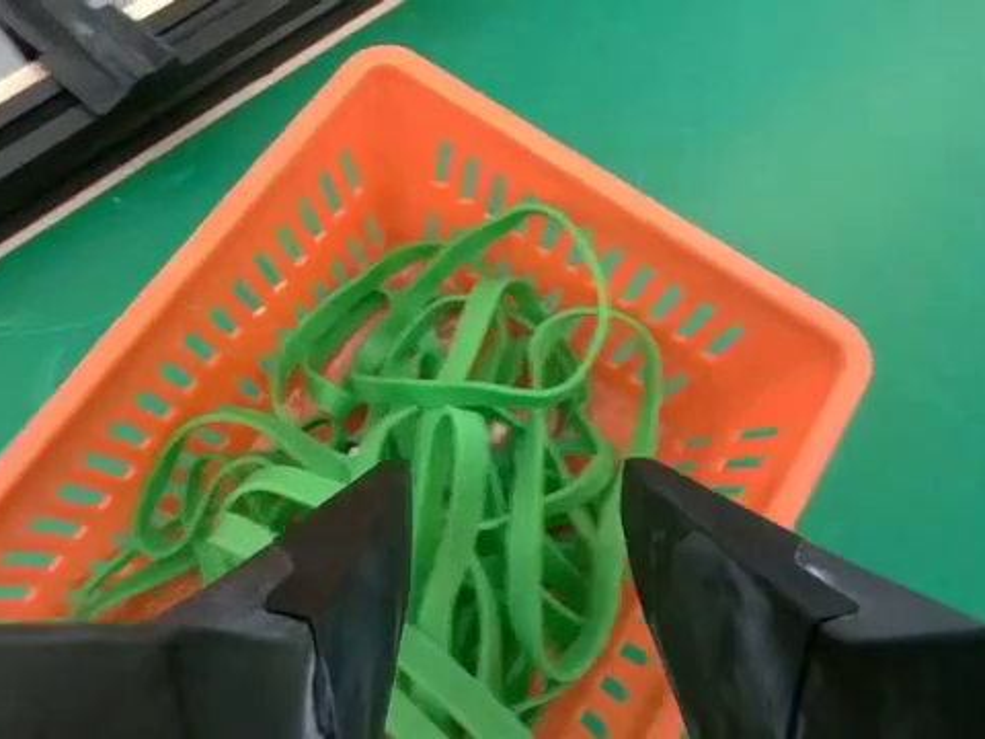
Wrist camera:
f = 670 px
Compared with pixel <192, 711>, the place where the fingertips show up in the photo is higher.
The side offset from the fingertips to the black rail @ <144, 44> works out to 0.094 m left.
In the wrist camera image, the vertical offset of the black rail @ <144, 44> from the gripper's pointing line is 0.079 m up.
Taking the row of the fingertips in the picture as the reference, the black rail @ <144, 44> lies above it.
